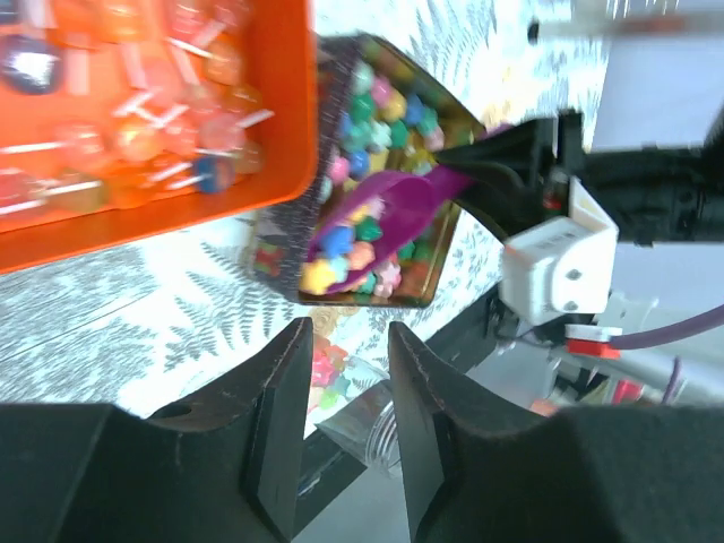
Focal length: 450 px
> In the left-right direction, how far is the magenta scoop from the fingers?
43 millimetres to the right.
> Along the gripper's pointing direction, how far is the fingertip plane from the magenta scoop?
Roughly 169 millimetres.
